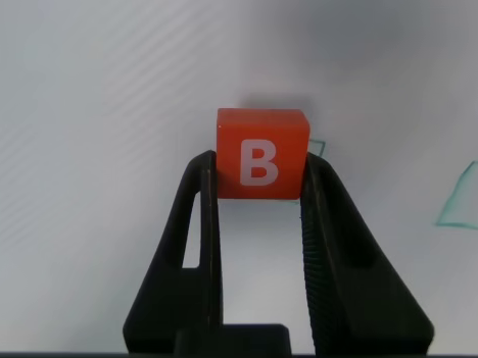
The block at pixel [261, 145]: how wide (m)?
=> 0.030
